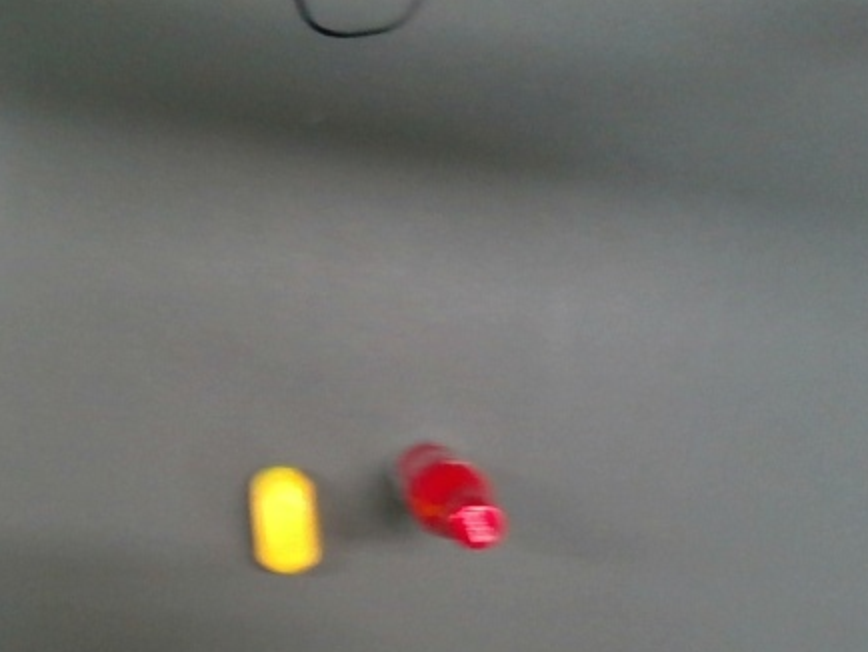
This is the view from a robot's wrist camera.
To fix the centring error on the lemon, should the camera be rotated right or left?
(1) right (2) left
(2)
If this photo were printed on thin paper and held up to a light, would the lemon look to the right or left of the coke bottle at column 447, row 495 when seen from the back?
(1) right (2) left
(1)
